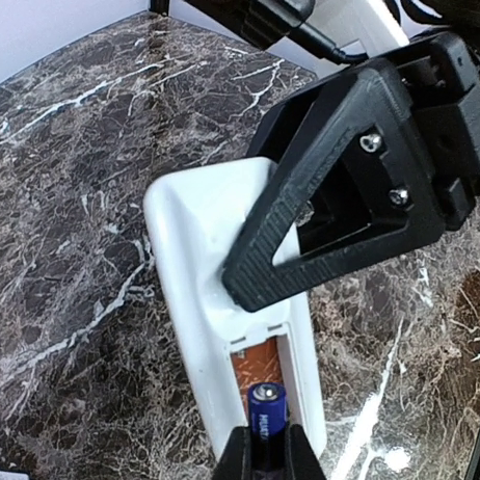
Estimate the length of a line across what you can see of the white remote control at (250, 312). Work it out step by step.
Physical size ≈ 4.8 cm
Edges: (176, 332), (308, 298)
Size in pixels = sqrt((308 - 176)^2 + (332 - 298)^2) = 136 px
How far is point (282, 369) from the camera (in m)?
0.127
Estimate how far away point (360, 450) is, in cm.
23.5
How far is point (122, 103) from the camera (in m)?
0.384
